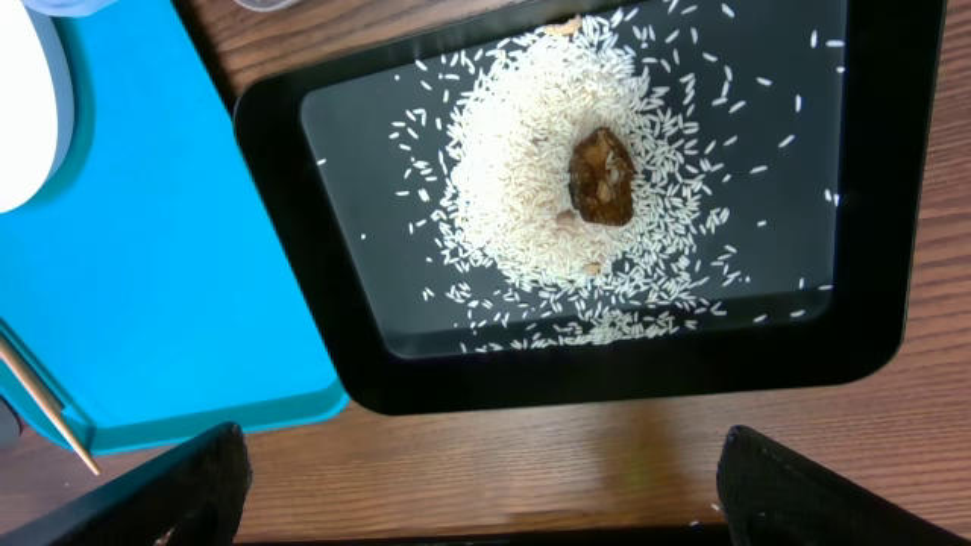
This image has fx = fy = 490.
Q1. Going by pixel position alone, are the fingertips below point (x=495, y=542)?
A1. No

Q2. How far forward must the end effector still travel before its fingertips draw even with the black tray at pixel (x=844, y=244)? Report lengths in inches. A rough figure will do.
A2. 6in

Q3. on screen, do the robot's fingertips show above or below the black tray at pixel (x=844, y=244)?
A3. Below

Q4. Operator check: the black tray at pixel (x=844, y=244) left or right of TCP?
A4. Right

